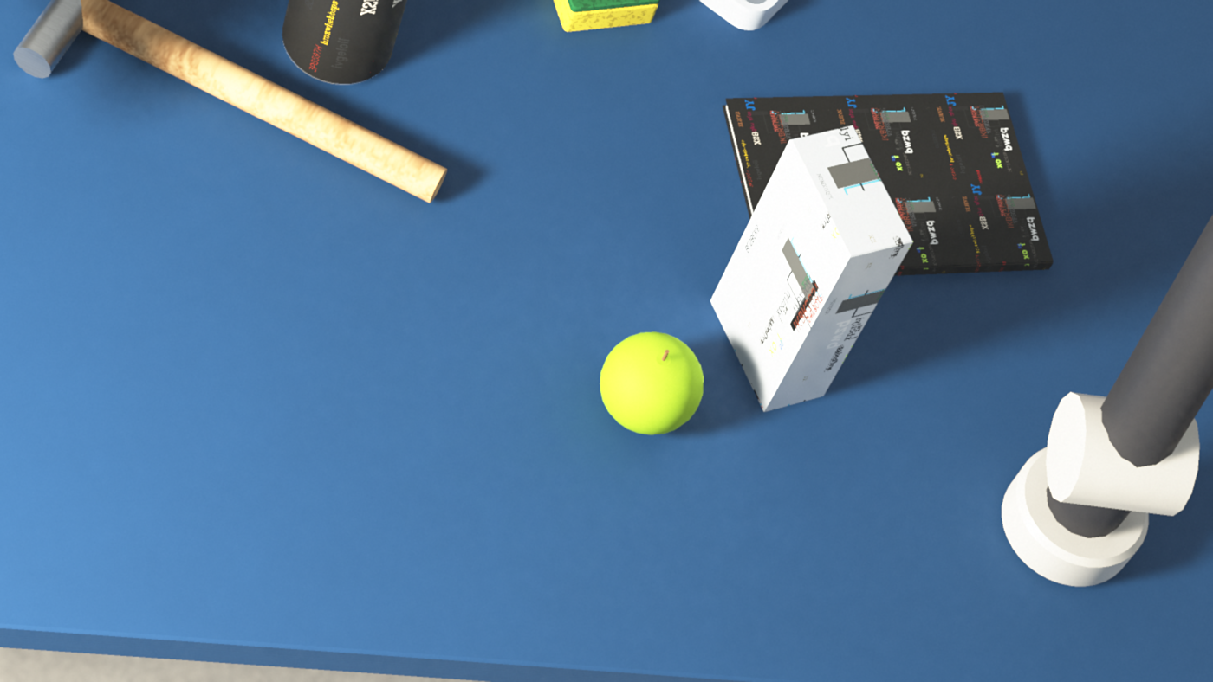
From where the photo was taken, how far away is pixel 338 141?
1.933 metres

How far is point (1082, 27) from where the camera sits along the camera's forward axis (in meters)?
2.157

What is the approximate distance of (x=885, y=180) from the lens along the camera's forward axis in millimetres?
2033

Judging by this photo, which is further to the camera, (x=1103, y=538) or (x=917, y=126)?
(x=917, y=126)

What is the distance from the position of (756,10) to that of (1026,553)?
428 millimetres

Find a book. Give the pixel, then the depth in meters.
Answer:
(922, 167), 2.046 meters

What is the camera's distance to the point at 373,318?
74.63 inches

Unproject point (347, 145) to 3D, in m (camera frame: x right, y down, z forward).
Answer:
(-0.166, -0.125, 1.933)

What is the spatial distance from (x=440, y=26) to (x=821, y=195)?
35.9cm

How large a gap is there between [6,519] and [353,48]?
392mm

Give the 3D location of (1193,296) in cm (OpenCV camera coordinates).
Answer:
(33.4, -2.5, 171.3)

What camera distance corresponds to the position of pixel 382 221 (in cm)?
193.5

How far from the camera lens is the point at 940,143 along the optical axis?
6.760ft

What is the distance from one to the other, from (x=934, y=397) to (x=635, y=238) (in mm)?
221

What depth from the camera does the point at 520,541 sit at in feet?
6.030

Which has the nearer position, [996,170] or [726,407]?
[726,407]

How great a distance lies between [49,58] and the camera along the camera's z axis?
1914mm
